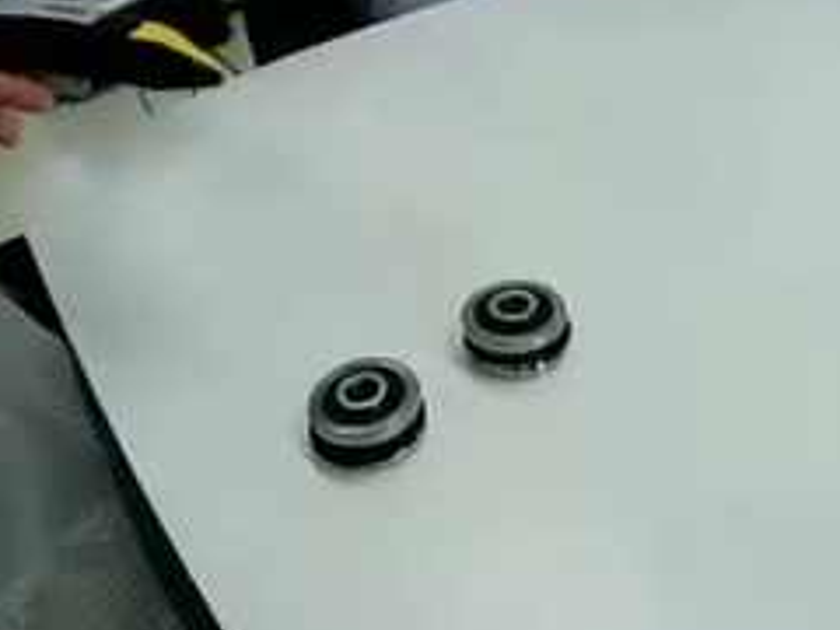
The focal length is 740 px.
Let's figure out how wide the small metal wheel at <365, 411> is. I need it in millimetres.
42 millimetres

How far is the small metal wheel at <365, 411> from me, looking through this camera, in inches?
10.4 inches

